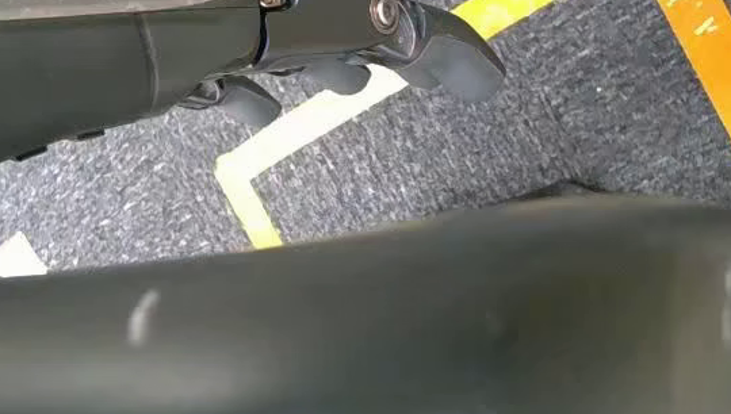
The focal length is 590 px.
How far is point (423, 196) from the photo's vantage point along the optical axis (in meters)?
0.699

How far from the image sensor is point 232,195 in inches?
30.55

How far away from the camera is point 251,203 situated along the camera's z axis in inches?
30.33

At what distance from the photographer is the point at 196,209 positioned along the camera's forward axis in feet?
2.594

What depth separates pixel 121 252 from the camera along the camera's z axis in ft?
2.790

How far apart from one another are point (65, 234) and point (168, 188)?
0.214 meters

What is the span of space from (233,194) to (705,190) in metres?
0.546

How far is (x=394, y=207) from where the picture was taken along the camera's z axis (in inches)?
28.13

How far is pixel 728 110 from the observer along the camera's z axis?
573mm

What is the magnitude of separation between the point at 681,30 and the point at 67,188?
80.2 centimetres

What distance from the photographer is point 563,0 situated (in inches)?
23.45

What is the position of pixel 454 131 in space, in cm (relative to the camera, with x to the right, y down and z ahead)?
(9.8, -8.3, 66.7)

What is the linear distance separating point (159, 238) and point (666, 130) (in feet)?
2.121

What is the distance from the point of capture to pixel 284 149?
73.7 centimetres

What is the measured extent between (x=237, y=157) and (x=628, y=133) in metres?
0.459

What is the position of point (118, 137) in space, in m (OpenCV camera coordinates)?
(-0.340, -0.095, 0.798)

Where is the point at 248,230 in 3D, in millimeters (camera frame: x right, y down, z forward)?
(-157, 32, 781)

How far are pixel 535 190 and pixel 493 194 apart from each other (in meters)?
0.046
